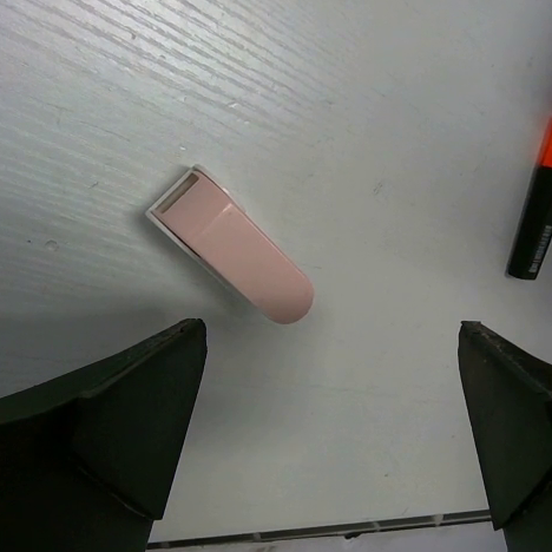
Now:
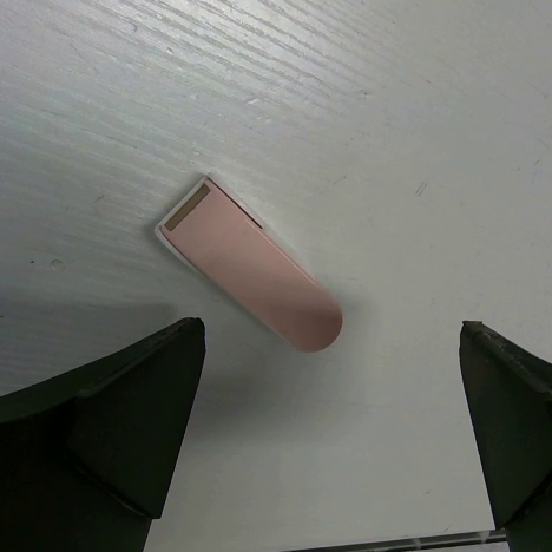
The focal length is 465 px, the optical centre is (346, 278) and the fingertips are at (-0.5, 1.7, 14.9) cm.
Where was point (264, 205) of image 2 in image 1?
[242, 198]
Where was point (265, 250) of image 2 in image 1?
[248, 231]
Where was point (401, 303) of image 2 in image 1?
[361, 292]
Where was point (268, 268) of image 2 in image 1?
[250, 246]
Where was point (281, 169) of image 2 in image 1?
[257, 166]
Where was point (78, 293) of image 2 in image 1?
[70, 272]
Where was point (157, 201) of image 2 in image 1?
[146, 189]
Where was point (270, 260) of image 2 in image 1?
[252, 239]
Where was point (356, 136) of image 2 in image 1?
[322, 139]
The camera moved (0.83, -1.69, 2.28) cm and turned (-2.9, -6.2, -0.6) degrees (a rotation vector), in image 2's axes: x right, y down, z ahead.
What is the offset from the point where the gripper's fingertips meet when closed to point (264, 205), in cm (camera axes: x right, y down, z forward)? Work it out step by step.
Same point in image 1: (242, 198)
Lens distortion: small
Corrected for the turn = (242, 198) rotated by (2.9, 6.2, 0.6) degrees = (294, 174)
Disparity in y = 174 − 205 = -31 px
Pixels from centre = 174 − 278 = -104 px
Depth = (focal length × move down − pixels from centre × move ahead) ÷ disparity = (465 × (-1.69) − (-104) × 2.28) ÷ (-31) = (-785.85 − (-237.12)) ÷ (-31) = -548.73 ÷ (-31) = 17.7 cm
Right of the camera = (x − centre x) × depth ÷ focal length = (264 − 346) × 17.7 ÷ 465 = -3.1 cm
Down from the camera = (y − centre y) × depth ÷ focal length = (205 − 278) × 17.7 ÷ 465 = -2.8 cm
From the fingertips = (right, down, depth) − fingertips = (-3.1, -2.8, 17.7) − (-0.5, 1.7, 14.9) = (-2.6, -4.5, 2.8) cm
Would the fingertips close on that exact spot? no
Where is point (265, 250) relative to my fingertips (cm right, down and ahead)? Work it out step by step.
Same point in image 1: (248, 231)
Lens distortion: small
Corrected for the turn = (248, 231) rotated by (2.9, 6.2, 0.6) degrees = (300, 207)
Disparity in y = 207 − 250 = -43 px
Pixels from centre = 207 − 278 = -71 px
Depth = (focal length × move down − pixels from centre × move ahead) ÷ disparity = (465 × (-1.69) − (-71) × 2.28) ÷ (-43) = (-785.85 − (-161.88)) ÷ (-43) = -623.97 ÷ (-43) = 14.5 cm
Right of the camera = (x − centre x) × depth ÷ focal length = (265 − 346) × 14.5 ÷ 465 = -2.5 cm
Down from the camera = (y − centre y) × depth ÷ focal length = (250 − 278) × 14.5 ÷ 465 = -0.9 cm
From the fingertips = (right, down, depth) − fingertips = (-2.5, -0.9, 14.5) − (-0.5, 1.7, 14.9) = (-2.0, -2.6, -0.4) cm
Would the fingertips close on that exact spot? no
